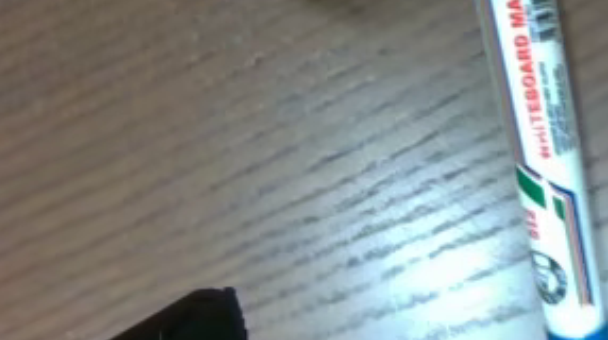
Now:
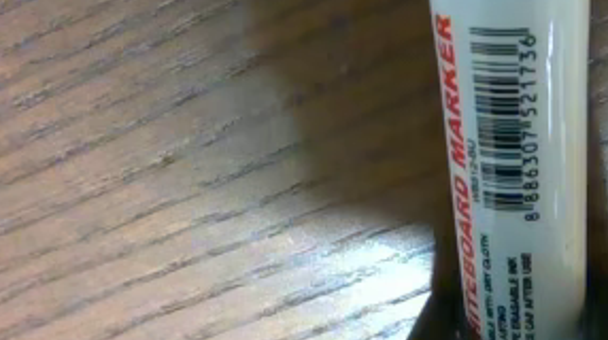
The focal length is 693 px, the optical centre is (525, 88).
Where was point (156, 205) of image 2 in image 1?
[255, 94]
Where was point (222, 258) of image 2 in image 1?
[292, 130]
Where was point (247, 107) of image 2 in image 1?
[314, 28]
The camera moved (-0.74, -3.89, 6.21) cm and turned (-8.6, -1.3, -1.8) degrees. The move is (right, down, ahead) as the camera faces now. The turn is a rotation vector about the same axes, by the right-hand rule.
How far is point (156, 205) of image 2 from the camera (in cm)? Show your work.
Match in image 1: (255, 94)
Lens distortion: small
Without the rotation = (255, 94) rotated by (8.6, 1.3, 1.8) degrees = (272, -19)
Disparity in y = -19 - 205 = -224 px
Pixels from centre = -19 - 88 = -107 px
Depth = (focal length × move down - pixels from centre × move ahead) / disparity = (693 × (-3.89) - (-107) × 6.21) / (-224) = (-2695.77 - (-664.47)) / (-224) = -2031.3 / (-224) = 9.1 cm
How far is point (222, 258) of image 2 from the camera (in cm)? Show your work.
Match in image 1: (292, 130)
Lens distortion: small
Without the rotation = (292, 130) rotated by (8.6, 1.3, 1.8) degrees = (309, 19)
Disparity in y = 19 - 258 = -239 px
Pixels from centre = 19 - 88 = -69 px
Depth = (focal length × move down - pixels from centre × move ahead) / disparity = (693 × (-3.89) - (-69) × 6.21) / (-239) = (-2695.77 - (-428.49)) / (-239) = -2267.28 / (-239) = 9.5 cm
